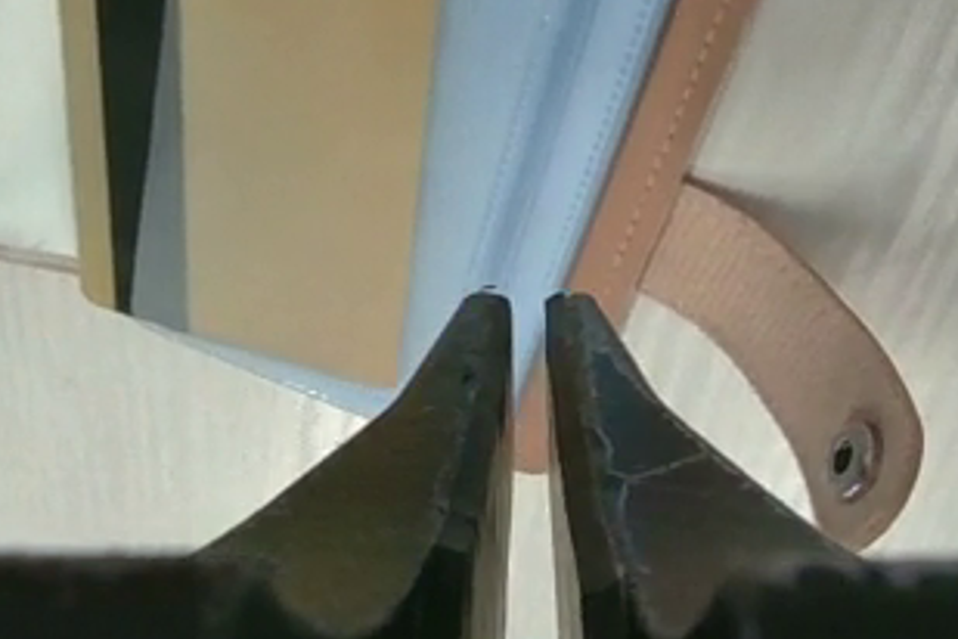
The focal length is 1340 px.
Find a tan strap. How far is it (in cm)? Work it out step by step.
Pixel: (733, 280)
Edges: (677, 204), (901, 504)
Size in pixels = √((901 - 677)² + (504 - 204)²) = 374 px
Physical size ≈ 5.0 cm
Distance = focal length · physical size / size in pixels = 1340 · 5.0 / 374 = 17.9 cm
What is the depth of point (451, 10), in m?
0.173
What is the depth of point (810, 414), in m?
0.179
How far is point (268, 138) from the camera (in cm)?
19.0
